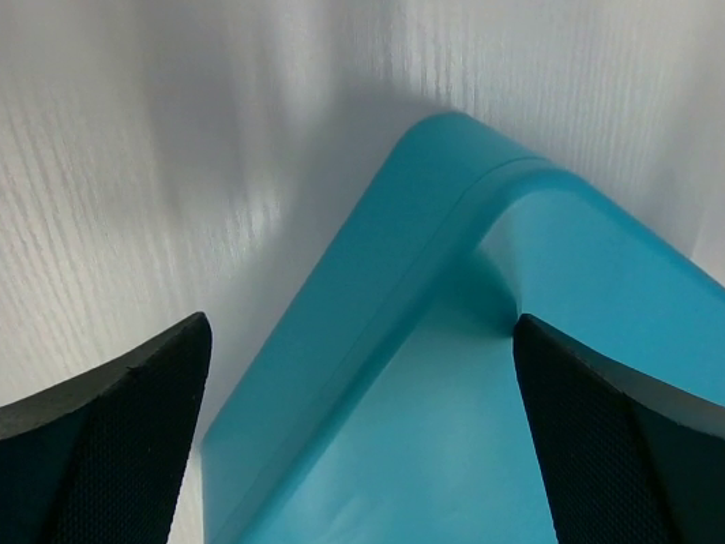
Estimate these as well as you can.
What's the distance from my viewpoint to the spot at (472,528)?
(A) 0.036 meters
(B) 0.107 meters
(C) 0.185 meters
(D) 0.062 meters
(C)
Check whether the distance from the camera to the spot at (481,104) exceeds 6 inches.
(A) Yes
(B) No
(A)
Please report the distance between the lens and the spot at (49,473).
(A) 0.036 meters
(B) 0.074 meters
(B)
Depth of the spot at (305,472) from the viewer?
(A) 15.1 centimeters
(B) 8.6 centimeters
(A)
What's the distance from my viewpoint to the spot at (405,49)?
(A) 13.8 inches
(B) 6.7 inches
(B)
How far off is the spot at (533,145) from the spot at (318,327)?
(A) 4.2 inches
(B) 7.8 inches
(A)
